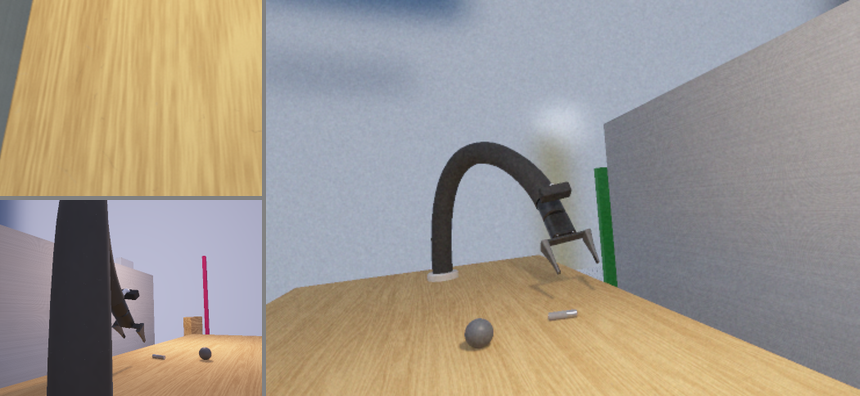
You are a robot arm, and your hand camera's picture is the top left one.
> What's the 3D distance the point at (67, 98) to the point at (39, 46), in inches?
Best guess: 1.9 in.
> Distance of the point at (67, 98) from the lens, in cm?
29.0 cm or so.
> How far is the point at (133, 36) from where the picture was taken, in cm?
Its depth is about 30.6 cm.
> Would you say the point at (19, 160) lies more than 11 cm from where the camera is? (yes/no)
Yes.
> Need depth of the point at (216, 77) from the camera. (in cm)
Roughly 27.3 cm.
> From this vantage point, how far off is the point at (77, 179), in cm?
25.6 cm, roughly.
